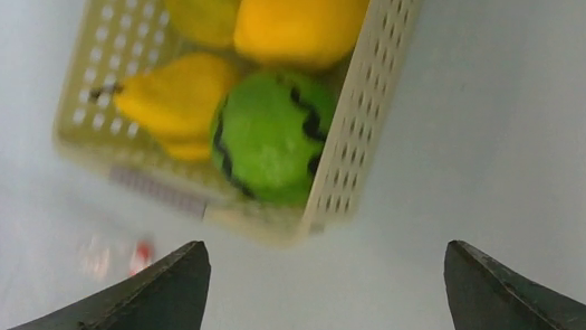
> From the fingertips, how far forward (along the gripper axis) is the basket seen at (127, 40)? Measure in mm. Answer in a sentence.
In the gripper's forward direction, the gap from the tips to the basket seen at (127, 40) measures 224 millimeters.
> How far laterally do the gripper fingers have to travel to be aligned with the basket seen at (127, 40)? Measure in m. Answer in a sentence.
The left/right displacement of the basket seen at (127, 40) relative to the tool tip is 0.144 meters left.
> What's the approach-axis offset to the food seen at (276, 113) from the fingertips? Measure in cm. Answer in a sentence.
Along the tool axis, the food seen at (276, 113) sits beyond the tool tip by 12.2 centimeters.
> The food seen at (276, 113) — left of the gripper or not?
Yes.
